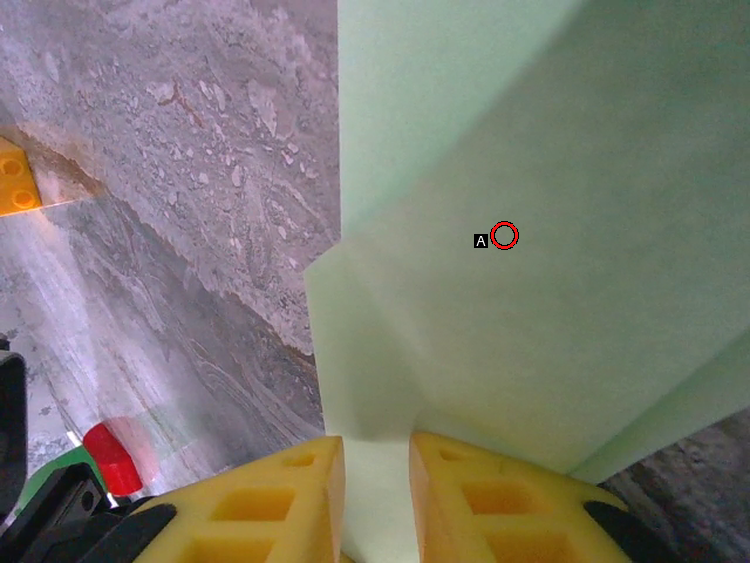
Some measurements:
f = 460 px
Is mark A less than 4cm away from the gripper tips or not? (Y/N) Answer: N
